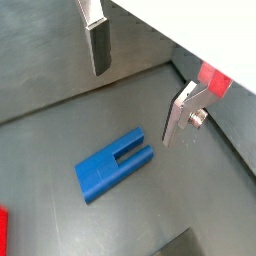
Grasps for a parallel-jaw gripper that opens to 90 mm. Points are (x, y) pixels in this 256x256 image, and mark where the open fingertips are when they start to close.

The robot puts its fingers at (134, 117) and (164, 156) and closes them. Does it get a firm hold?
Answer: No

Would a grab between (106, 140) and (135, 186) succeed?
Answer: Yes

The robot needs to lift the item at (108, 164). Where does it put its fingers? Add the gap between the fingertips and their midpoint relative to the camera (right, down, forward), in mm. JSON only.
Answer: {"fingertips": [[105, 141], [126, 190]], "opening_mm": 62, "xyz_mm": [-13, 38, 214]}

